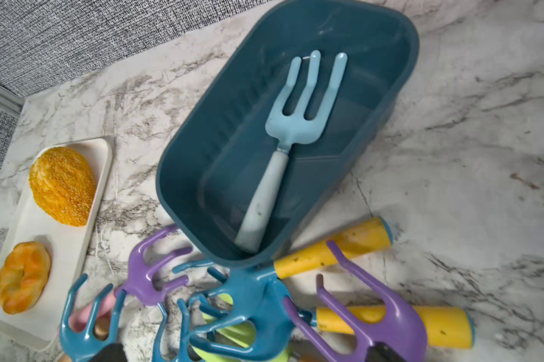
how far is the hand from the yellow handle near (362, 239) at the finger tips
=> Approximately 6.0 in.
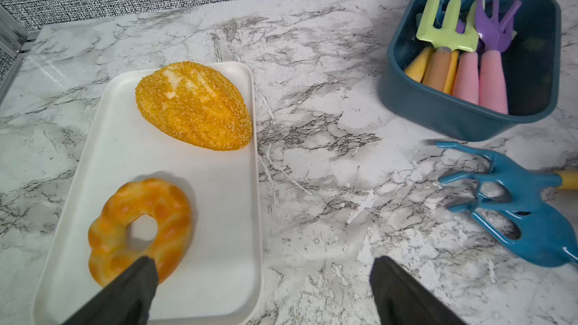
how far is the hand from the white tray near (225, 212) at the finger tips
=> Approximately 6.3 in.
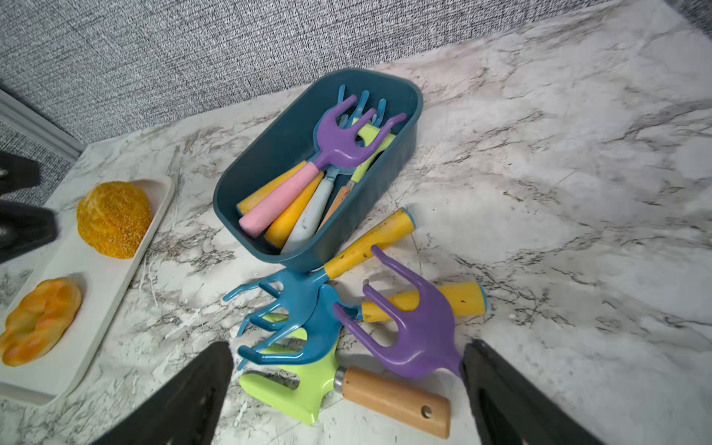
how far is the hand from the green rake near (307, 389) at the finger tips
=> Approximately 5.9 in.
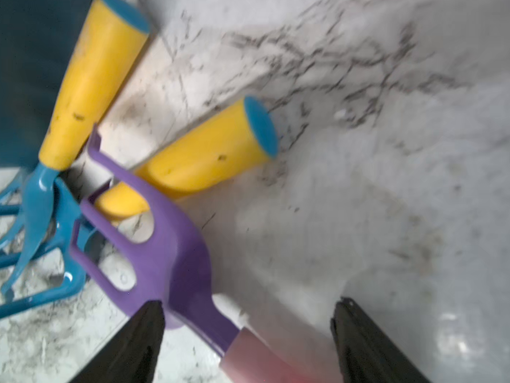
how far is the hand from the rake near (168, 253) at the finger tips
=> Approximately 1.6 in.
